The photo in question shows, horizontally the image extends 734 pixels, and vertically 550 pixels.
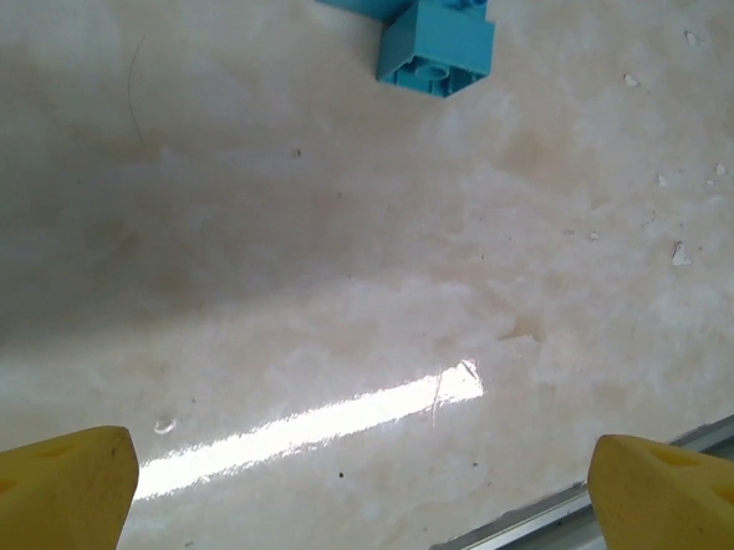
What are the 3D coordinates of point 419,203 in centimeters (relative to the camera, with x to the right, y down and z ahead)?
(2.2, -3.0, 20.4)

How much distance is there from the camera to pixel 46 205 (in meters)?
0.153

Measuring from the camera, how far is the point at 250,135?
176 mm

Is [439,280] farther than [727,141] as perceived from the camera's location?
No

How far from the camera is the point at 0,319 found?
15.0cm

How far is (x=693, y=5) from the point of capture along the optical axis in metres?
0.260

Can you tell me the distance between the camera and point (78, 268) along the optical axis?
0.516 feet

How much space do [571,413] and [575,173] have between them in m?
0.117

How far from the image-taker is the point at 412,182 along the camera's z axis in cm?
20.2

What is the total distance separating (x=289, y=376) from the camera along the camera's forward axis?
0.186 metres

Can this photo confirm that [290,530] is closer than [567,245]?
Yes

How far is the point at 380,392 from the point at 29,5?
17.9 centimetres

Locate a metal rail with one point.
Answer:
(592, 526)

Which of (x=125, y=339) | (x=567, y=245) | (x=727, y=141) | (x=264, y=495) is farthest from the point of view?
(x=727, y=141)

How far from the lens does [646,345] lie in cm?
25.9

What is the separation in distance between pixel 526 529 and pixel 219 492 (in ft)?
0.488

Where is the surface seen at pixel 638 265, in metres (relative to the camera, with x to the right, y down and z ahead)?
(0.141, -0.005, 0.254)

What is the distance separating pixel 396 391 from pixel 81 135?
0.148 meters
